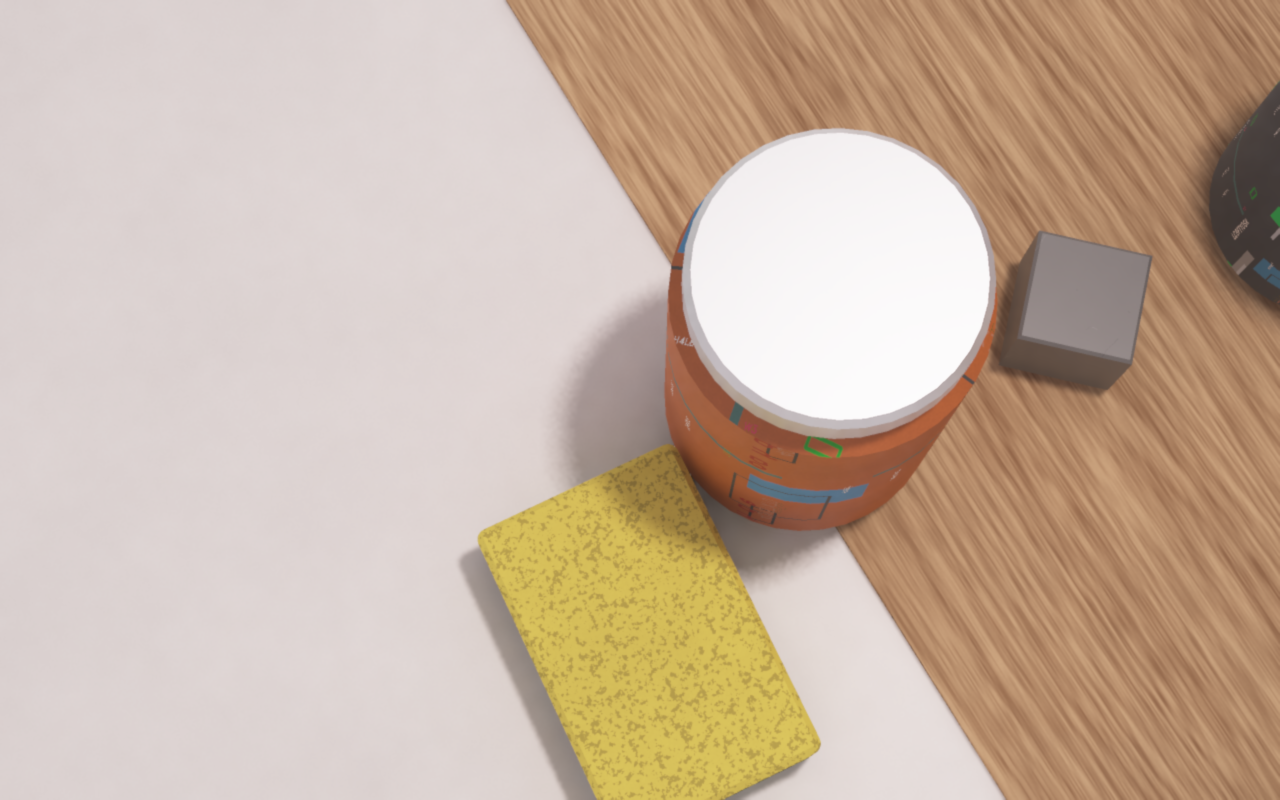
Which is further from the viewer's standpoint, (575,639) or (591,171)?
(591,171)

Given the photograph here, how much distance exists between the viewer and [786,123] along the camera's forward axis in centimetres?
65.2

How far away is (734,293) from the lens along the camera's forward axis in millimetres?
496

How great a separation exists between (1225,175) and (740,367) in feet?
0.694

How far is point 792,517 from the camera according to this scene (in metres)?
0.595

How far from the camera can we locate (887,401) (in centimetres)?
49.0

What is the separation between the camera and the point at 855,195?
19.76 inches

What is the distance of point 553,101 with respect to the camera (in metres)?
0.657

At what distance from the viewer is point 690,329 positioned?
0.501 metres

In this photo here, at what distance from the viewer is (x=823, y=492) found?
55.4 cm

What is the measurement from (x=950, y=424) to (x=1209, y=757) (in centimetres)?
12.6

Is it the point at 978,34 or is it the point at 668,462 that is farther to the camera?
the point at 978,34

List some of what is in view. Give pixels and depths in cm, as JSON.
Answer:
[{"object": "block", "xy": [1075, 310], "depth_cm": 60.2}]

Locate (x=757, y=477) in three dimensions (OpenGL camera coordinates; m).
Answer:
(0.032, -0.021, -0.553)

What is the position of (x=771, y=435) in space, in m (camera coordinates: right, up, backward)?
(0.033, -0.009, -0.507)

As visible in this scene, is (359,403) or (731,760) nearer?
(731,760)

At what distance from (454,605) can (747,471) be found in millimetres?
118

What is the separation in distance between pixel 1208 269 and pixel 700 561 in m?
0.190
